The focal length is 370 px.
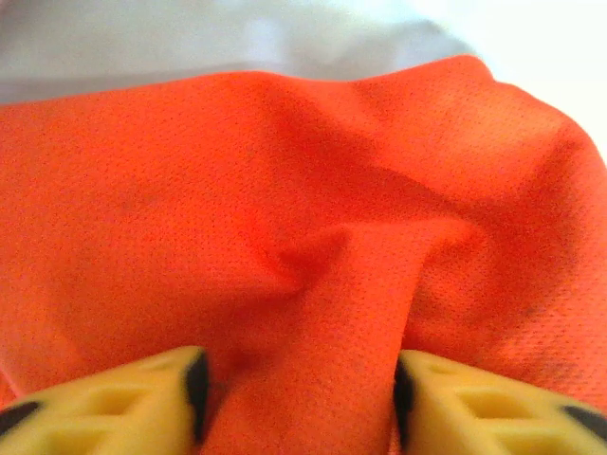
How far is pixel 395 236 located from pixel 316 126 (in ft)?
0.118

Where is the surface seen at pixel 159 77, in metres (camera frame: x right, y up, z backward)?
(-0.037, 0.041, -0.100)

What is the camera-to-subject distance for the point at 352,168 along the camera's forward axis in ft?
0.334

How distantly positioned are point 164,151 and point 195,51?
0.031 m

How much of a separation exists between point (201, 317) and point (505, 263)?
81 millimetres

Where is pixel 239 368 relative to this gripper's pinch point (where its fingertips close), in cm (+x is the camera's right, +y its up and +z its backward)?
(-1.5, 0.0, 0.2)

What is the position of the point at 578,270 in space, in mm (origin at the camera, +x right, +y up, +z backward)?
(71, -10, -94)

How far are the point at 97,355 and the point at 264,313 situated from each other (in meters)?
0.043

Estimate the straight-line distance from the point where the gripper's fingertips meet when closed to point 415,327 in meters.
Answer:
0.032

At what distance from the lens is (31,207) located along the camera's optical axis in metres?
0.088

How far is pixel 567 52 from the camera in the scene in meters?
0.156

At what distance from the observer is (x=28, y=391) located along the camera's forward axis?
8.7cm

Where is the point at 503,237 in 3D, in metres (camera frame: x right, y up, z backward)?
(0.057, -0.002, -0.102)

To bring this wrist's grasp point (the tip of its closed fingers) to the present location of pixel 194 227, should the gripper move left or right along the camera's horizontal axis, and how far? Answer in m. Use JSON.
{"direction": "left", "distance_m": 0.026}

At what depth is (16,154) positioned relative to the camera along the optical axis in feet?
0.288

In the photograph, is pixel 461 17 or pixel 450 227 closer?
pixel 450 227

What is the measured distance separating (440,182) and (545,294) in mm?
38

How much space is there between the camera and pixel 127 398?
0.236ft

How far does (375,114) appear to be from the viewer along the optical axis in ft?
0.336

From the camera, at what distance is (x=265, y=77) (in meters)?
0.103

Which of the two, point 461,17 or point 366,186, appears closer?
point 366,186

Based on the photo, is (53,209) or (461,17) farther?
(461,17)

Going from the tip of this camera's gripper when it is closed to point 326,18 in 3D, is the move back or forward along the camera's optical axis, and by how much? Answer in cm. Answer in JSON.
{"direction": "forward", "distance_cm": 2.3}

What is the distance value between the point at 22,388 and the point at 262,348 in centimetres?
5.7

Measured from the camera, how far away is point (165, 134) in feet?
0.312
